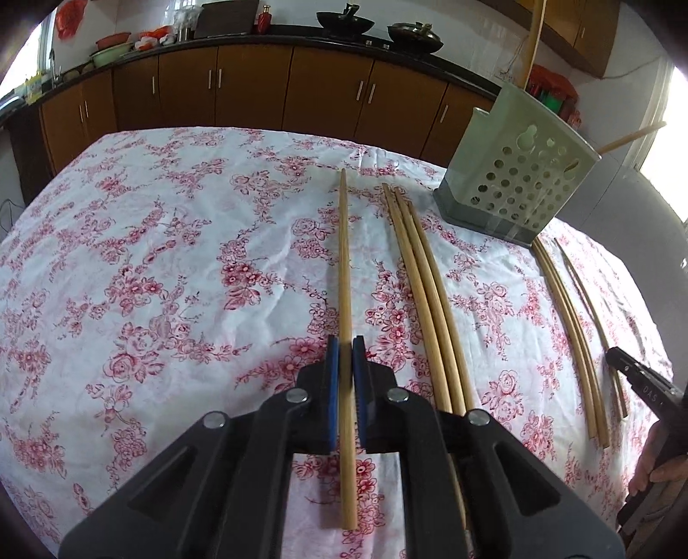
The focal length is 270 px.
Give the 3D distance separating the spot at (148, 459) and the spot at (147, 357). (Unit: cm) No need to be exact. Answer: 5 cm
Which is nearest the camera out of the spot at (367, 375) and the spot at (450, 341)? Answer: the spot at (367, 375)
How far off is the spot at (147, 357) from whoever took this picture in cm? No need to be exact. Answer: 10 cm
